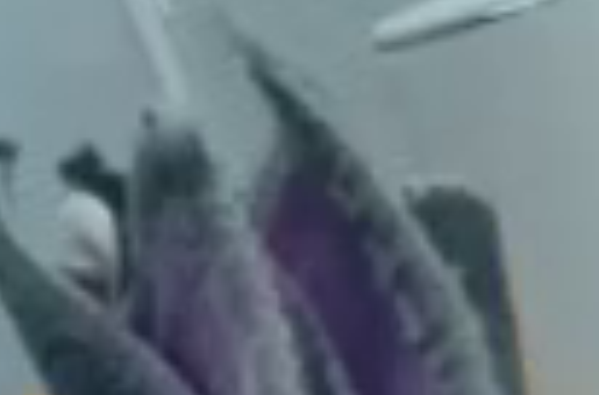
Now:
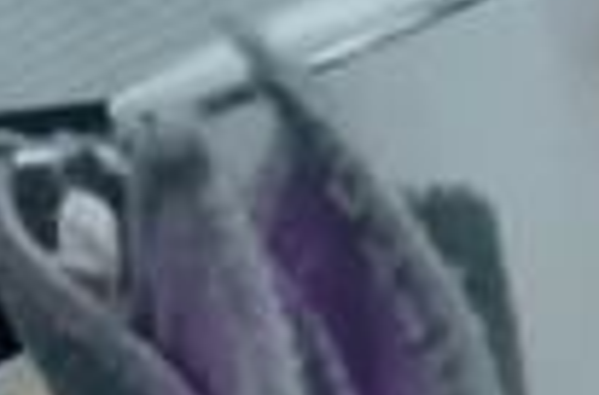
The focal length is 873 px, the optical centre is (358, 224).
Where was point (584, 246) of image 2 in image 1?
out of view
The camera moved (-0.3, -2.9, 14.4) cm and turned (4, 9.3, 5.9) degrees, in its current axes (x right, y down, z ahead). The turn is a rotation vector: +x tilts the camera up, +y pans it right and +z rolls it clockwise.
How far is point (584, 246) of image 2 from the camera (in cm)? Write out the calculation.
Same point in image 1: out of view, so can't triangulate
Estimated depth ≈ 20.2 cm
